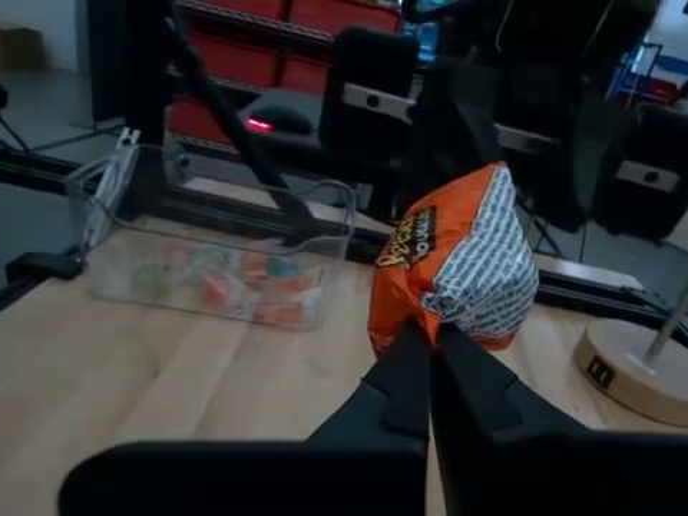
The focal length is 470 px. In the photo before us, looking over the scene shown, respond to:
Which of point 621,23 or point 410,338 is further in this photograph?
point 621,23

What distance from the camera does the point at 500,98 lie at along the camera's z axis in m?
0.218

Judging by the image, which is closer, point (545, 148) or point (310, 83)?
point (545, 148)

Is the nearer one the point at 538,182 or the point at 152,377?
the point at 538,182

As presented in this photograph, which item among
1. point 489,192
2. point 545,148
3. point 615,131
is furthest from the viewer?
point 545,148

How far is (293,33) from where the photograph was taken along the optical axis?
230.1 cm

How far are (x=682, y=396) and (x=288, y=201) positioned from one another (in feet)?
1.557

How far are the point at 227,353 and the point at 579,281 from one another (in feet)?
1.642

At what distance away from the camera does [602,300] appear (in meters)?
0.620

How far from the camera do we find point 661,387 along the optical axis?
431 mm

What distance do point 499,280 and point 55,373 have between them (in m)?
0.360

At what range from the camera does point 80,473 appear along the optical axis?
0.124ft

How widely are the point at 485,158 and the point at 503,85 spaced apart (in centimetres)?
7.1

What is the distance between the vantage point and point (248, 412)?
35.4 centimetres

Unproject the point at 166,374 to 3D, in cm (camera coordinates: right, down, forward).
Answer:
(-13.9, 9.2, 37.4)

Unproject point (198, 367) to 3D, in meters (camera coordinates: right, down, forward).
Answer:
(-0.118, 0.090, 0.387)

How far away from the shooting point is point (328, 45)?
232.2 cm

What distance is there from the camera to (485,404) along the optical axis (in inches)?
2.57

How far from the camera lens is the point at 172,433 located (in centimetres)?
32.5

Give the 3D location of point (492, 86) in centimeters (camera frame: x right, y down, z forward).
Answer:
(6.7, -7.7, 20.5)

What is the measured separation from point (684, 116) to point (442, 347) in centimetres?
19.6

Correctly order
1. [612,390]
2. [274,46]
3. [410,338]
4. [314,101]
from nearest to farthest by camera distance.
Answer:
[410,338], [612,390], [314,101], [274,46]

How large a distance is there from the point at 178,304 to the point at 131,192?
20.3 cm
